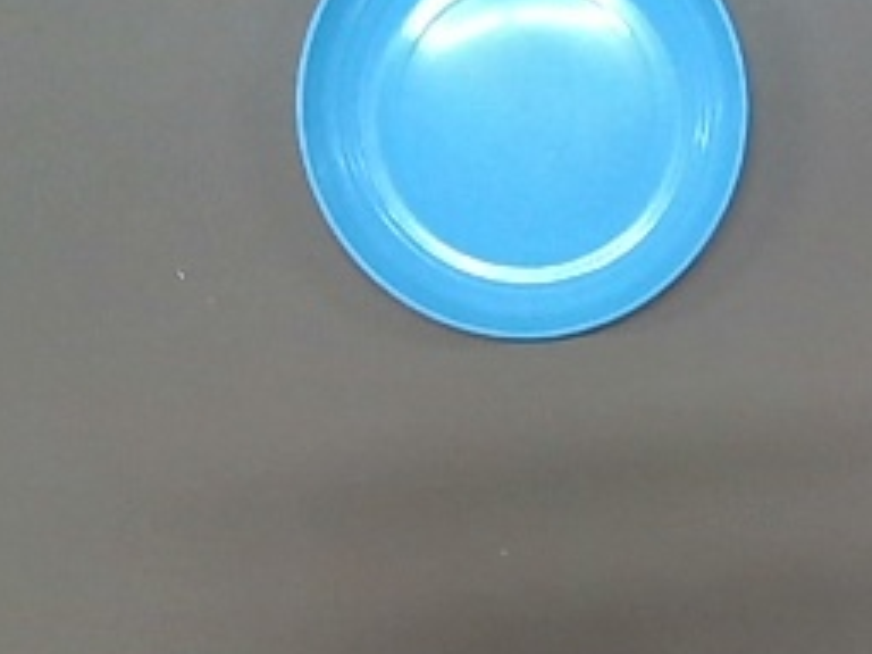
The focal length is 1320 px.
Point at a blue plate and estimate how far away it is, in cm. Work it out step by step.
Location: (522, 69)
Opposite edges: (298, 107), (744, 107)
Apparent span = 744 - 298 = 446 px
Actual span: about 19.6 cm
Depth = focal length * actual span / apparent span = 1320 * 19.6 / 446 = 58.0 cm
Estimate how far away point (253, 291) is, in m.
0.62
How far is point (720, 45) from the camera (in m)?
0.57
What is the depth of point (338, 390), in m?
0.63
